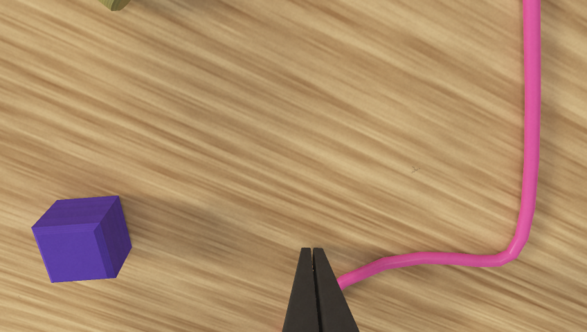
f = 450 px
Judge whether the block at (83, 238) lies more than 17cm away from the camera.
no
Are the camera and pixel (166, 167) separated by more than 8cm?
yes
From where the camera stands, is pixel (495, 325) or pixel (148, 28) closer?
pixel (148, 28)
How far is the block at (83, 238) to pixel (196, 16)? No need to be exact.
approx. 6cm
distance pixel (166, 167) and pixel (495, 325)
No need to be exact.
approx. 11cm
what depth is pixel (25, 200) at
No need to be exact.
approx. 12cm
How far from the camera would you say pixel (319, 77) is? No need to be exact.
approx. 11cm
